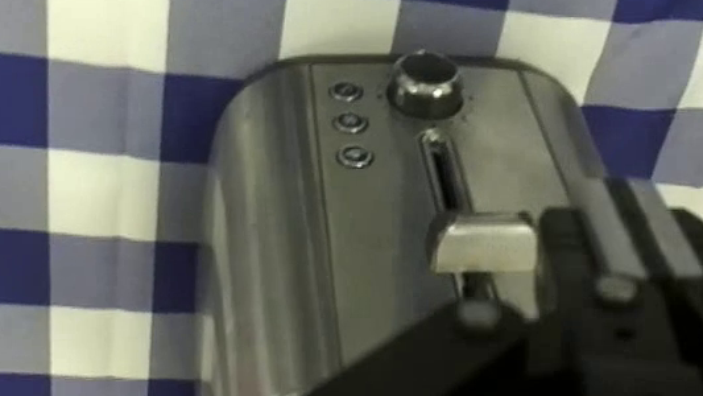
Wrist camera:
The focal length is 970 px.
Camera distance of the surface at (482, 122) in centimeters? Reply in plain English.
It's roughly 32 cm from the lens.

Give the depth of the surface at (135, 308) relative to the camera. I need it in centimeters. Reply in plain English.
Roughly 44 cm.

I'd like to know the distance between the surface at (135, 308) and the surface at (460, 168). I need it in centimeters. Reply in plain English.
I'd say 20 cm.

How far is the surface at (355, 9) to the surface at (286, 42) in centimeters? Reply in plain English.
Estimated: 3 cm.

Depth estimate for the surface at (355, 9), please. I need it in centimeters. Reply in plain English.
It's roughly 37 cm from the lens.

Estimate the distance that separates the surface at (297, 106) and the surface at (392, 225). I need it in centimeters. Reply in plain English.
Straight line: 7 cm.

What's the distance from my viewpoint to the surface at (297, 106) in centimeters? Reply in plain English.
Estimated at 33 cm.

